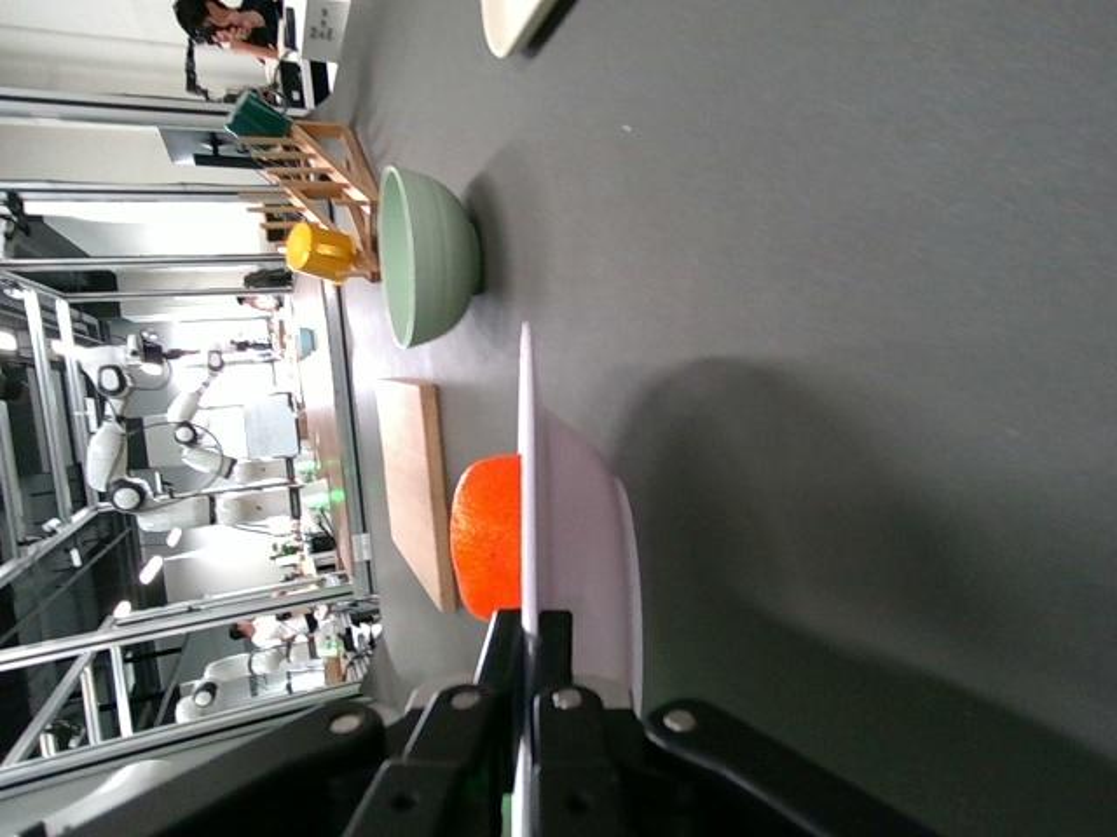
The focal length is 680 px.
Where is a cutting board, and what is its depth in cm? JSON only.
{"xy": [409, 431], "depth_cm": 76.5}
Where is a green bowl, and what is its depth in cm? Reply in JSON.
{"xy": [428, 244], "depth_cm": 45.1}
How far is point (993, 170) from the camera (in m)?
0.146
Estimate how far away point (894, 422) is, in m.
0.177
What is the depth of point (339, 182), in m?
0.925
